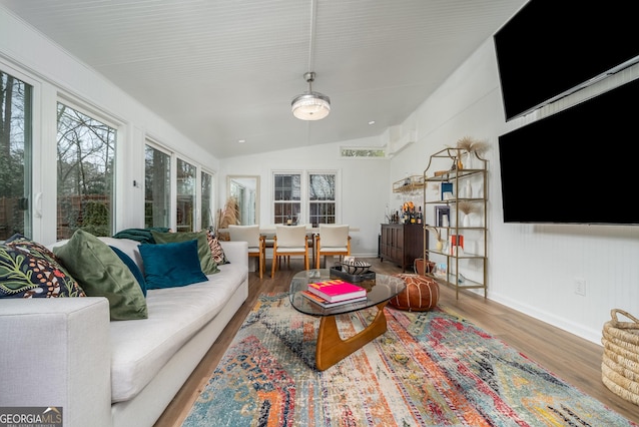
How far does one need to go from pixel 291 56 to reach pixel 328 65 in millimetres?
500

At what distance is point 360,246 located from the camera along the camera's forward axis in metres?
6.82

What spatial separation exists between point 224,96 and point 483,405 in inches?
147

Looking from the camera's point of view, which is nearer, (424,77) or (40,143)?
(40,143)

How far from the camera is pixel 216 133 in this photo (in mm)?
4779

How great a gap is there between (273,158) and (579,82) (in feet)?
18.4

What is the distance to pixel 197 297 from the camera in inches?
71.4

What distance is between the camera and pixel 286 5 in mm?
2161

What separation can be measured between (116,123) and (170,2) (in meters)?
1.56

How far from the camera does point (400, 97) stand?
178 inches

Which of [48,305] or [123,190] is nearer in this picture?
[48,305]

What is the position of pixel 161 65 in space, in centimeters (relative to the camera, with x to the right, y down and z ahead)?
(-146, -137, 260)

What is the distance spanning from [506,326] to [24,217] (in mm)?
3771

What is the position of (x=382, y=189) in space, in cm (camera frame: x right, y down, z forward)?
(152, -57, 684)

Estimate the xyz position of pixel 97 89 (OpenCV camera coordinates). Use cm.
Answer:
(-200, -112, 253)

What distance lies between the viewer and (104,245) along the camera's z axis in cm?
145

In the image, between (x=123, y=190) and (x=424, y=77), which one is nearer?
(x=123, y=190)

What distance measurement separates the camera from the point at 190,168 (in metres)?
5.03

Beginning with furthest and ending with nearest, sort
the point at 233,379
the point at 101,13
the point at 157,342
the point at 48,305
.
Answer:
the point at 101,13
the point at 233,379
the point at 157,342
the point at 48,305

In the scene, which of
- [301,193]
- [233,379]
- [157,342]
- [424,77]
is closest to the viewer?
[157,342]

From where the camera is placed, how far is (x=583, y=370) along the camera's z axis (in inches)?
67.6

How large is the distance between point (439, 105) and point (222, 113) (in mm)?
3250

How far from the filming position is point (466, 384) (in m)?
1.55
